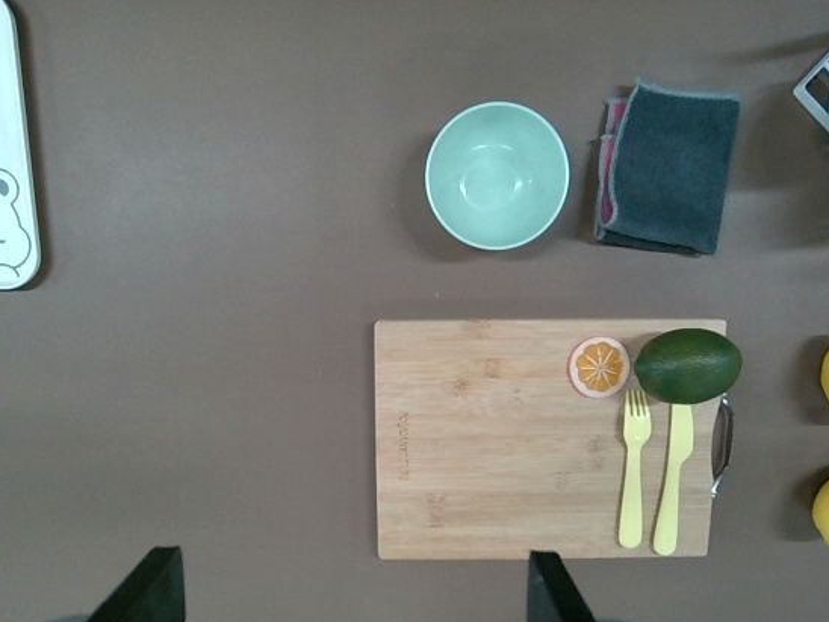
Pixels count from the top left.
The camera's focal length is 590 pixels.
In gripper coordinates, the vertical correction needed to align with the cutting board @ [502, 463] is 9 cm down.
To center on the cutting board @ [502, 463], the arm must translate right.
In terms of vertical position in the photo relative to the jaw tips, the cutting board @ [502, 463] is further up.
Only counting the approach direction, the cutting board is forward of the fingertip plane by 39 cm.
